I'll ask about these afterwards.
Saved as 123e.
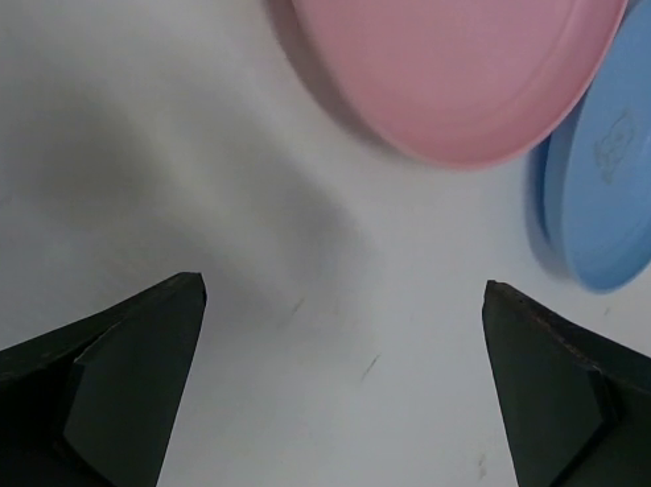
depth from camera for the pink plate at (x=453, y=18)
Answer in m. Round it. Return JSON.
{"value_m": 0.21}
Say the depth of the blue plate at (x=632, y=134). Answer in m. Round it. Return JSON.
{"value_m": 0.34}
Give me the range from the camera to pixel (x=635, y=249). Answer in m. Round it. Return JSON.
{"value_m": 0.38}
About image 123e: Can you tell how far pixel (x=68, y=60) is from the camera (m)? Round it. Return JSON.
{"value_m": 0.14}
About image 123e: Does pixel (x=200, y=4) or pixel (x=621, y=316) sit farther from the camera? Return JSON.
{"value": "pixel (x=621, y=316)"}
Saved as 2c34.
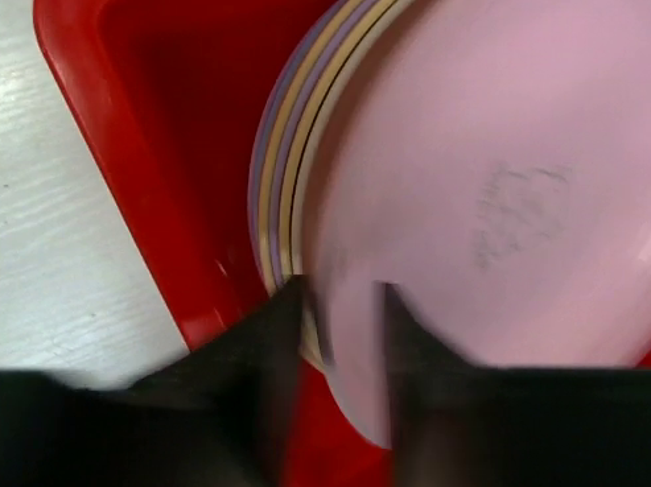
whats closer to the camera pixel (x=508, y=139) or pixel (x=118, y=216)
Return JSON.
{"value": "pixel (x=508, y=139)"}
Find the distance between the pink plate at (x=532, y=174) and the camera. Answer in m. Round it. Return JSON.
{"value_m": 0.19}
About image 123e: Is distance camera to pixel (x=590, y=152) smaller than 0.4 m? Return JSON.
{"value": true}
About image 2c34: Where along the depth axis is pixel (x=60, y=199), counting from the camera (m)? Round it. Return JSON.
{"value_m": 0.21}
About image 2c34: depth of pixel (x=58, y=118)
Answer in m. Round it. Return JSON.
{"value_m": 0.20}
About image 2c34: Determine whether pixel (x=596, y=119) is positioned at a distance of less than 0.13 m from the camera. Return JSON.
{"value": false}
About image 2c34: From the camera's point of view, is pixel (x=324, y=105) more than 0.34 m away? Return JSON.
{"value": false}
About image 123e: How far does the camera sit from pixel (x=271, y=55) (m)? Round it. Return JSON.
{"value_m": 0.18}
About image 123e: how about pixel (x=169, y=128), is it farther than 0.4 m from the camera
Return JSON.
{"value": false}
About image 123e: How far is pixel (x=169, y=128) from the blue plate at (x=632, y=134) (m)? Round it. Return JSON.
{"value_m": 0.32}
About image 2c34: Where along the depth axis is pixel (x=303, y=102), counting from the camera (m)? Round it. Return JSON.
{"value_m": 0.16}
